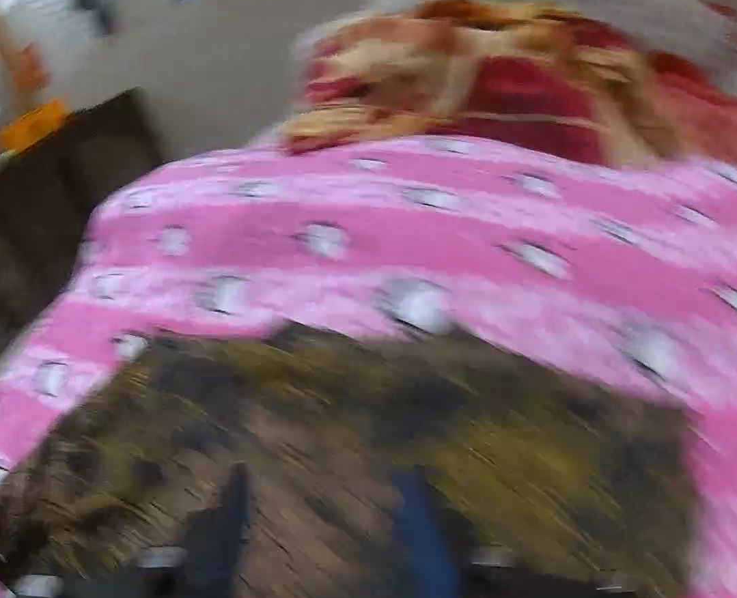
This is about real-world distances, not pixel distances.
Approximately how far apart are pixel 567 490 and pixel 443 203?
0.274 meters

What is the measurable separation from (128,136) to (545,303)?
184.4 centimetres

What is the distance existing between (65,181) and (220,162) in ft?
4.305

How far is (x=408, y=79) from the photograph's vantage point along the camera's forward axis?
65.8 centimetres

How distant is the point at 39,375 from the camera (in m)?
0.367

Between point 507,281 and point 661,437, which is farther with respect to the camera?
point 507,281

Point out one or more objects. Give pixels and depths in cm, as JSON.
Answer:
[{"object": "dark cabinet", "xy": [63, 173], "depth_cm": 131.9}]

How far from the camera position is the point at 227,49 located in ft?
4.273

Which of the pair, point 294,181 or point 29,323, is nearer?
point 294,181

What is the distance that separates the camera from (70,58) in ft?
4.667

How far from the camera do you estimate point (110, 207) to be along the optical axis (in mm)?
499

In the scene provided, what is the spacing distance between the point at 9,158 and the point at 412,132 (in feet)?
5.131

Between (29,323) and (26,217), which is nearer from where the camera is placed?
(26,217)

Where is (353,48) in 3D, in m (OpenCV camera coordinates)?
(-0.013, -0.465, 0.677)

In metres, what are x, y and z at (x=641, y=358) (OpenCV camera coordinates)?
(0.190, 0.032, 0.245)

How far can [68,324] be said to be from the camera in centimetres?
41.8

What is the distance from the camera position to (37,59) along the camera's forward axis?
144.5 cm

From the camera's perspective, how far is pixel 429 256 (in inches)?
12.99
